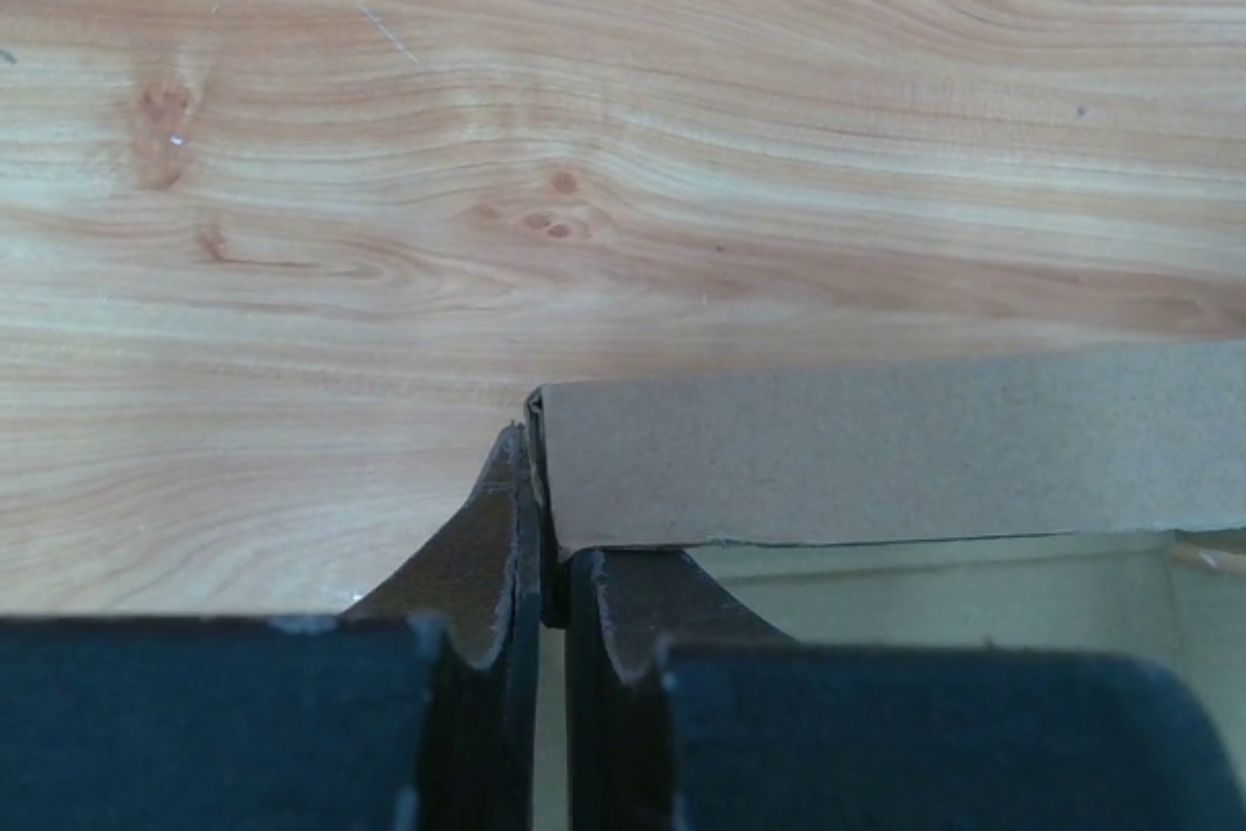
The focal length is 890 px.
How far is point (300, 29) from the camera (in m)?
0.205
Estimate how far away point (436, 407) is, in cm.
18.8
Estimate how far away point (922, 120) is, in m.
0.205
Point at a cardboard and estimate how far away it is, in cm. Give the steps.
Position in the image: (1210, 436)
Opposite edges: (974, 359), (985, 535)
Size in pixels = sqrt((985 - 974)^2 + (535 - 359)^2) = 176 px
Real size: about 2.1 cm
Distance = focal length * real size / size in pixels = 890 * 2.1 / 176 = 10.6 cm
